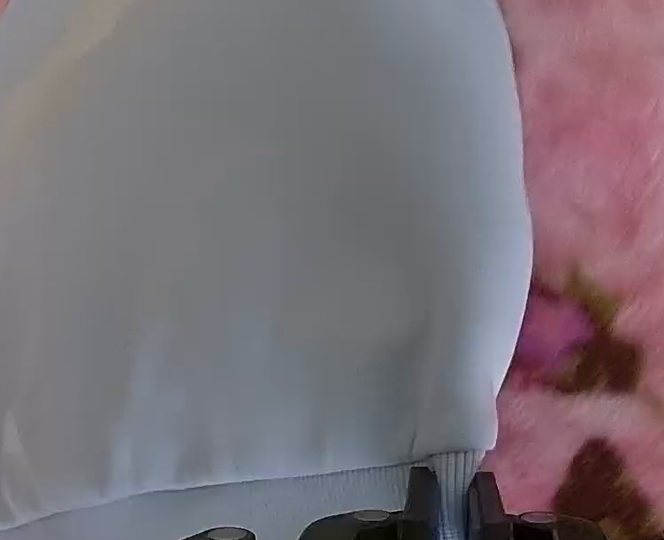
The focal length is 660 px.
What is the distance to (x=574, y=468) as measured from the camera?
0.522 feet

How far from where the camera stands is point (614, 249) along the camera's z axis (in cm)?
16.7

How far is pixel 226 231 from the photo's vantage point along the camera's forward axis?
0.235 m

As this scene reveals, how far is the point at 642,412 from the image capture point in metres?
0.152

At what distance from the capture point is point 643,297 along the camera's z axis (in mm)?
159

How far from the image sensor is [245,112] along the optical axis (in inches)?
9.53

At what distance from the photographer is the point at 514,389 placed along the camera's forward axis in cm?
17.3

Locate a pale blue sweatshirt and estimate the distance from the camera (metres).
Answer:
[223, 176], 0.243 metres

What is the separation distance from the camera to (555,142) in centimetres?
18.6

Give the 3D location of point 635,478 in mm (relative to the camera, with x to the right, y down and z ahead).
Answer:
(76, 52, 148)
